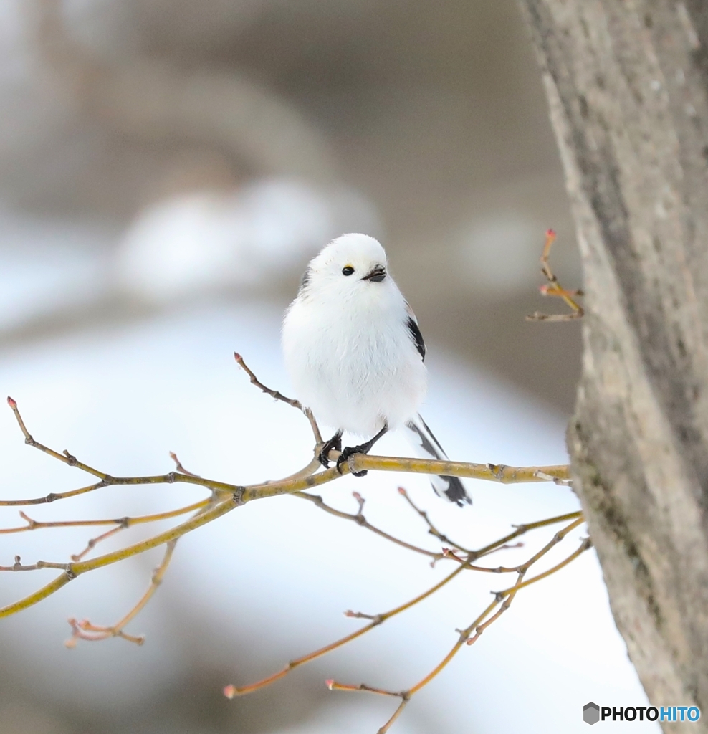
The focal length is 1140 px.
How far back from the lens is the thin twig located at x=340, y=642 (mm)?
Maybe 358 millimetres.
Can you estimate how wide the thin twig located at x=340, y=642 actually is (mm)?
Somewhere near 2 millimetres.
